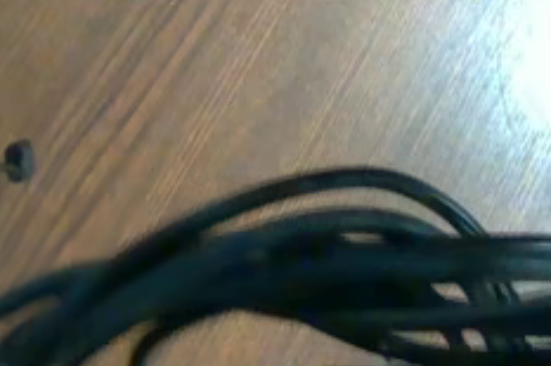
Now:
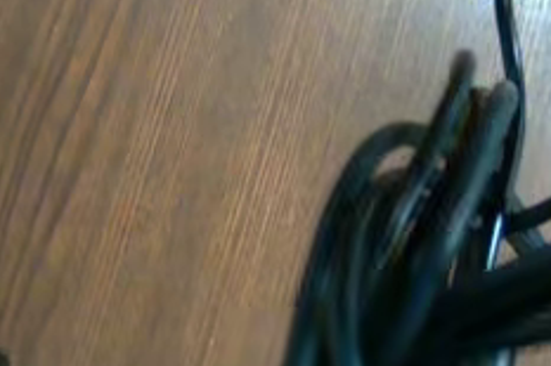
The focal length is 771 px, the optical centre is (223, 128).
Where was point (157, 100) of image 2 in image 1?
[187, 150]
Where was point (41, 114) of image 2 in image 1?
[79, 137]
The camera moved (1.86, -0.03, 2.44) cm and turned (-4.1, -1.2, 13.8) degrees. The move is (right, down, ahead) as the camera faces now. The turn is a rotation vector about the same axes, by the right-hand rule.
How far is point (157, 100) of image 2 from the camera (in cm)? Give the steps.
In image 1: (187, 150)
Lens distortion: small
Corrected for the turn = (187, 150) rotated by (4.1, 1.2, -13.8) degrees = (203, 101)
Parallax in x = 203 - 157 = 46 px
Pixels from centre = 203 - 223 = -20 px
Depth = (focal length * move right - pixels from centre * move ahead) / parallax = (771 * 1.86 - (-20) * 2.44) / 46 = (1434.06 - (-48.8)) / 46 = 1482.86 / 46 = 32.2 cm
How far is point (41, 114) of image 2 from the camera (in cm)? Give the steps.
In image 1: (79, 137)
Lens distortion: small
Corrected for the turn = (79, 137) rotated by (4.1, 1.2, -13.8) degrees = (95, 114)
Parallax in x = 95 - 41 = 54 px
Pixels from centre = 95 - 223 = -128 px
Depth = (focal length * move right - pixels from centre * move ahead) / parallax = (771 * 1.86 - (-128) * 2.44) / 54 = (1434.06 - (-312.32)) / 54 = 1746.38 / 54 = 32.3 cm
